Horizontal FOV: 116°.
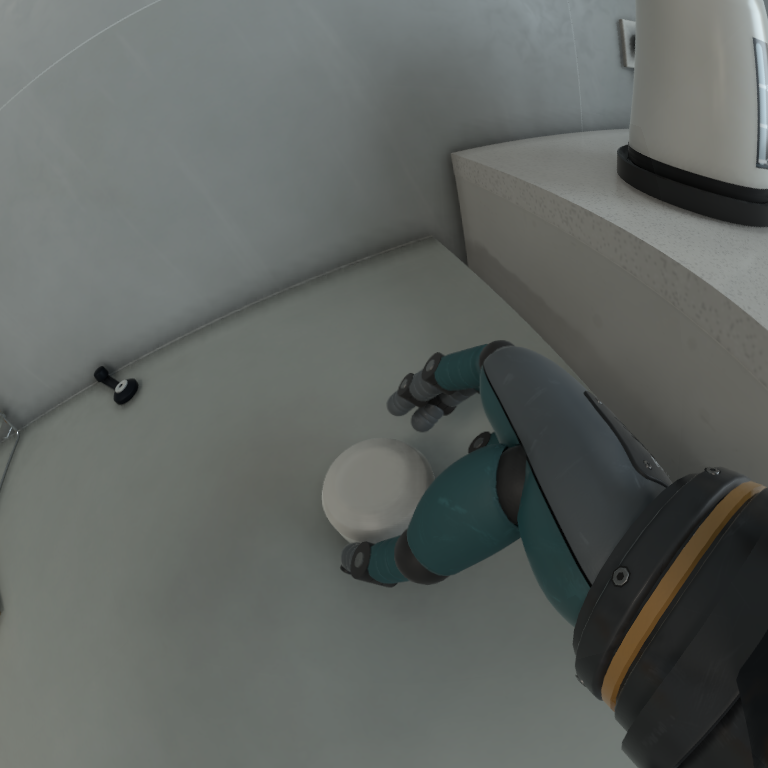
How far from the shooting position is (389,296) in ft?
1.350

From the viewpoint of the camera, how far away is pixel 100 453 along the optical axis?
1.160ft

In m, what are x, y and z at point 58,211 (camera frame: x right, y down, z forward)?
(-0.390, -0.207, 0.303)

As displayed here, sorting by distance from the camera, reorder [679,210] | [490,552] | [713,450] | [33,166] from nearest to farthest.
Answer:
[490,552] < [713,450] < [679,210] < [33,166]

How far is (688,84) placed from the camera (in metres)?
0.155

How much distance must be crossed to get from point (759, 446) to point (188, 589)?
1.301ft

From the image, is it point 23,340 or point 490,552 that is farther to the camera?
point 23,340

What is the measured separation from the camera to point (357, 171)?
0.406m

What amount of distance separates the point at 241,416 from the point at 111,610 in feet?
0.715

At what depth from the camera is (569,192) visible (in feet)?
0.883

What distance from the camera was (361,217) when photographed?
0.448 meters

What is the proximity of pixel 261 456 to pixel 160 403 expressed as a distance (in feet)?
0.598

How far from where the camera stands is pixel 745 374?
15.1 cm

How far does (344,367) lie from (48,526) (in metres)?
0.395

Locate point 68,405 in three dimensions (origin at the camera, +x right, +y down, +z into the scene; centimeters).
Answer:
(-49.5, 3.4, 45.2)

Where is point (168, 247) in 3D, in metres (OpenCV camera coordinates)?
(-0.263, -0.166, 0.392)

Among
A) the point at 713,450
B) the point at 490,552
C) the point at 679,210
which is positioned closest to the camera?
the point at 490,552

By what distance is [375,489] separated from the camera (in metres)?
0.185

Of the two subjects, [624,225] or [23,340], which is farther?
[23,340]

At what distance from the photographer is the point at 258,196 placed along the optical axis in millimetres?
391

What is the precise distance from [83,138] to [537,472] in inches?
19.96

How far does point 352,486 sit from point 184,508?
0.183 meters

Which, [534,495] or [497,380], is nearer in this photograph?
[534,495]
